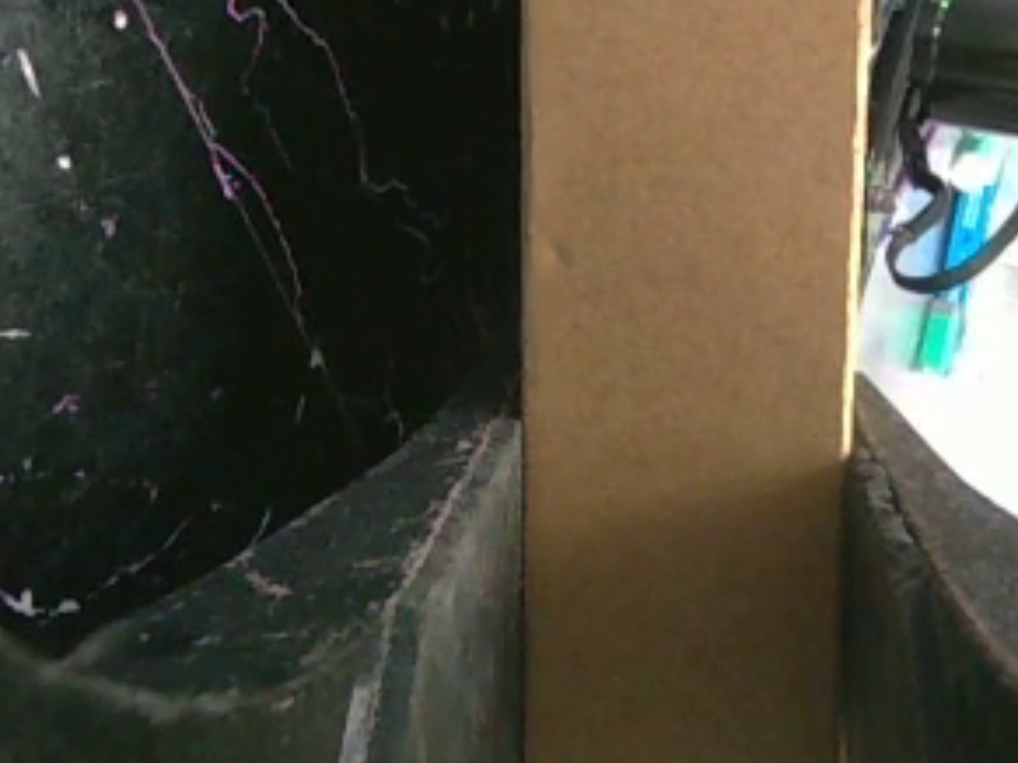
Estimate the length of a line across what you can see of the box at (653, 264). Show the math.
True size ~ 2.8 cm
Edge pixels: (522, 264), (858, 264)
Size in the image = 858 - 522 = 336 px
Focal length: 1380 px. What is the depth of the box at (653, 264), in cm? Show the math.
Distance from the camera = focal length * true size / size in the image = 1380 * 2.8 / 336 = 11.5 cm
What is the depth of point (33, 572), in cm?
11.1
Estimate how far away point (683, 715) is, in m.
0.12
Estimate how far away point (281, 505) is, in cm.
14.9
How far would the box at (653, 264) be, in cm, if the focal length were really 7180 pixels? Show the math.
Distance from the camera = focal length * true size / size in the image = 7180 * 2.8 / 336 = 59.8 cm
